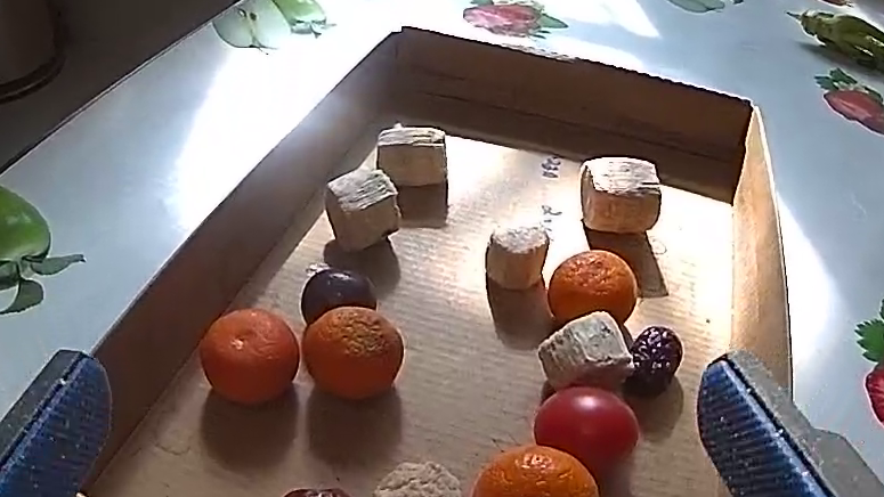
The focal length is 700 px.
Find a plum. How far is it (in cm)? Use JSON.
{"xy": [338, 292], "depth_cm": 24.4}
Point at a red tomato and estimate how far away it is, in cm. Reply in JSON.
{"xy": [586, 429], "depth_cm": 19.2}
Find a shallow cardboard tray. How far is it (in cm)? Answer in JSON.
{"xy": [763, 250], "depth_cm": 25.7}
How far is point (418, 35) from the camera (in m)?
0.38
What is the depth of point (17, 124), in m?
1.71
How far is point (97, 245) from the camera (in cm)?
28.2
